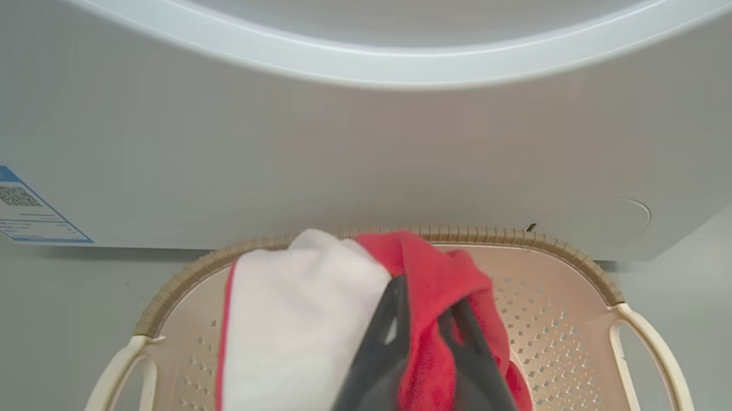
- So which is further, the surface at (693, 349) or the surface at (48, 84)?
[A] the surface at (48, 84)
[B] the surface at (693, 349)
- [B] the surface at (693, 349)
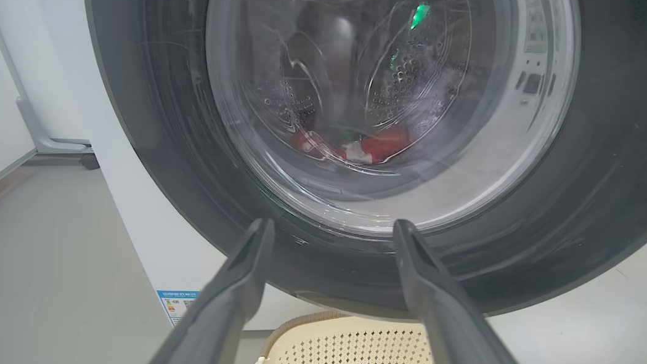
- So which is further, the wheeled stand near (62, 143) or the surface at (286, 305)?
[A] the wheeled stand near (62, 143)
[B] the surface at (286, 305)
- [A] the wheeled stand near (62, 143)
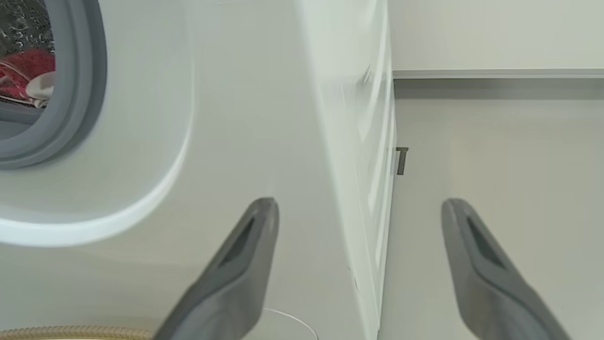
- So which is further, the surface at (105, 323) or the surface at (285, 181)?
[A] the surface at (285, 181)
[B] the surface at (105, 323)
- [B] the surface at (105, 323)
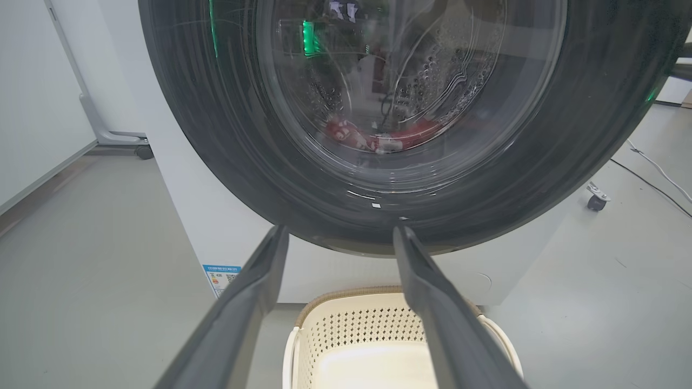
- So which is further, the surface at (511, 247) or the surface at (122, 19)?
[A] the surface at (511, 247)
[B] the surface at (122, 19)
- [A] the surface at (511, 247)
